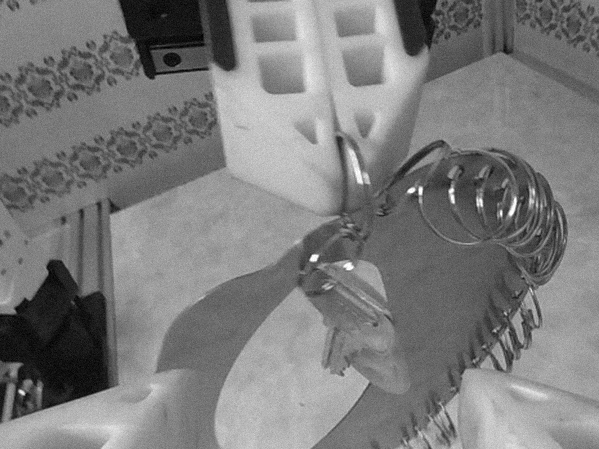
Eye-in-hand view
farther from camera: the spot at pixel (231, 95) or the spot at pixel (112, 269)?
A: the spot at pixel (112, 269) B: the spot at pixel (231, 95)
A
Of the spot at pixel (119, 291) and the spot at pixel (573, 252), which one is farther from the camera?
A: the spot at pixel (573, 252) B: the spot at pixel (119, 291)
B
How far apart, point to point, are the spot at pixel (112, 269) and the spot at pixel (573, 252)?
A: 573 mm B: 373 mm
A
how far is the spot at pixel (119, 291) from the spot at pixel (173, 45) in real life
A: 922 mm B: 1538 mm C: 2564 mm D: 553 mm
D
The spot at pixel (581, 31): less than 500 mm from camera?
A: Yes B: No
B
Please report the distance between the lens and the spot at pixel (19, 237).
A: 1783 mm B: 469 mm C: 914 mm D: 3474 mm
B
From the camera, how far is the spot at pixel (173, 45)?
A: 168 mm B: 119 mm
A
